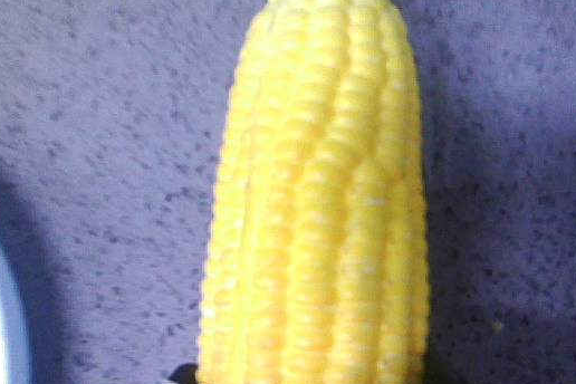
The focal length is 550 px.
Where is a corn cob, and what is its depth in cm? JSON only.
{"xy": [316, 300], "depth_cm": 9.8}
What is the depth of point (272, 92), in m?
0.11
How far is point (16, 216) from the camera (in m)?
0.18
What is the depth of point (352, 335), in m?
0.10
